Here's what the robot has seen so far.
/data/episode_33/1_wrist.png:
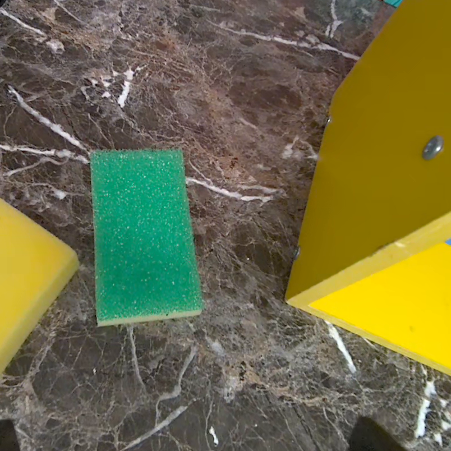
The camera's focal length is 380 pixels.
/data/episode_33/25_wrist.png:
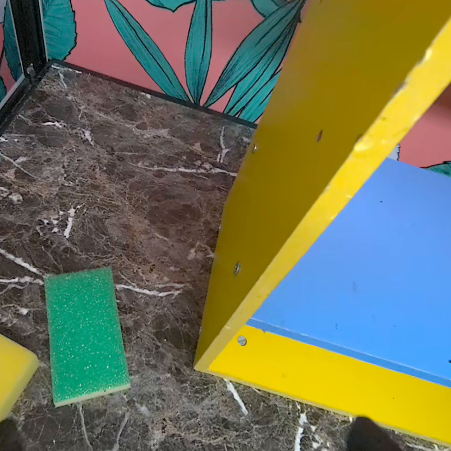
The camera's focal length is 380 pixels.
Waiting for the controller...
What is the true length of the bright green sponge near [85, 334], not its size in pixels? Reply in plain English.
My estimate is 11.5 cm.

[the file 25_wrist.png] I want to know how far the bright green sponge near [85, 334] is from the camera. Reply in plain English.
Around 36.3 cm.

